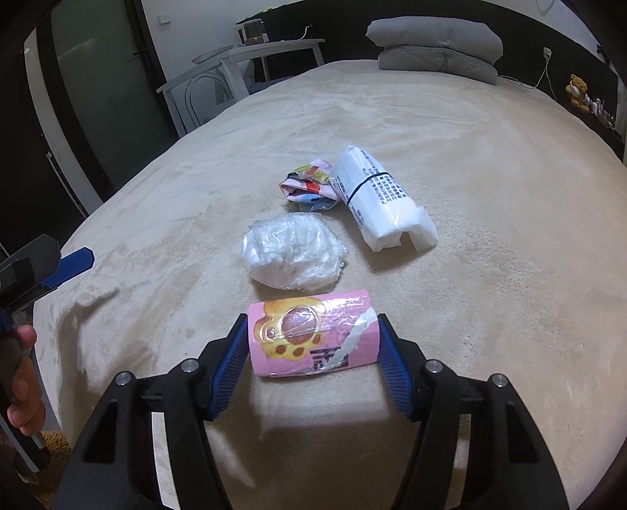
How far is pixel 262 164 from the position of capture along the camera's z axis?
0.261 m

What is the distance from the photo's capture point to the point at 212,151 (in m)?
0.353

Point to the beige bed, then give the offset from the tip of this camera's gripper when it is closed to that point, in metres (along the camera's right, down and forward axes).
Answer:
(490, 275), offset (0.113, -0.027, -0.008)

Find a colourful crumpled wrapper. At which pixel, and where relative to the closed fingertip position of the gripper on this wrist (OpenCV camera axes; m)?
(310, 184), offset (-0.001, -0.094, 0.050)

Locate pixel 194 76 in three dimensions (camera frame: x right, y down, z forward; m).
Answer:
(-0.530, -0.846, 0.767)

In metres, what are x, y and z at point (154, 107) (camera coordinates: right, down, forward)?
(-0.918, -0.901, 0.980)

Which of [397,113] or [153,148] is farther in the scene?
[153,148]

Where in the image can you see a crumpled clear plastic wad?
(294, 255)

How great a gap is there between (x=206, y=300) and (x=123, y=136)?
140.5 centimetres

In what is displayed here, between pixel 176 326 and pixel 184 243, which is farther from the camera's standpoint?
pixel 184 243

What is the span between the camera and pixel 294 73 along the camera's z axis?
143.4 cm

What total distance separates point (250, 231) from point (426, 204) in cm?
13.0

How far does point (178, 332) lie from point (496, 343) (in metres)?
0.197

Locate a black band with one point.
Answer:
(368, 185)

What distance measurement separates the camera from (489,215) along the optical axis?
146mm

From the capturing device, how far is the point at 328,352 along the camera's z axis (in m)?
0.106

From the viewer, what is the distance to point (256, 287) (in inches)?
6.16

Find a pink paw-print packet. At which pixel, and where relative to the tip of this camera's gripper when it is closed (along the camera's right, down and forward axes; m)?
[314, 334], offset (0.001, -0.003, -0.022)

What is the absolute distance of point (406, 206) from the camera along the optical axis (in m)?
0.127

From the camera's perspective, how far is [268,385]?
0.112 meters

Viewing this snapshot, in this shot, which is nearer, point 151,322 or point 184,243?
point 151,322

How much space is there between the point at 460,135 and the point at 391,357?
284 mm
